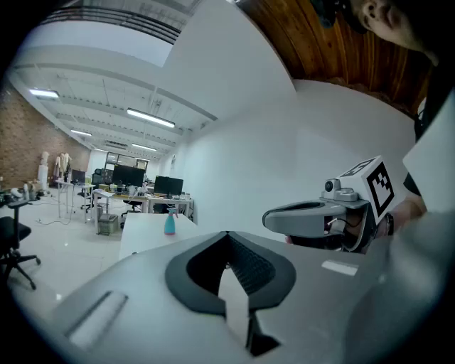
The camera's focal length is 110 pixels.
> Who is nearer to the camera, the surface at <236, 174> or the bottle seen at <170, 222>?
The nearer one is the bottle seen at <170, 222>.
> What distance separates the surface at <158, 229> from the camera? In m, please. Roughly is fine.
About 0.69 metres from the camera.
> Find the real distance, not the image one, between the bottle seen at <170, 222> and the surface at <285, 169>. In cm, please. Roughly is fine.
Around 121 centimetres.
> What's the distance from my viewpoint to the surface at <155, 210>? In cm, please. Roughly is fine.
Its depth is about 209 centimetres.
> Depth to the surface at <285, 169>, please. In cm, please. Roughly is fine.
Maybe 112 centimetres.
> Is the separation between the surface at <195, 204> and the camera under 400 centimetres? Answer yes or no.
Yes.
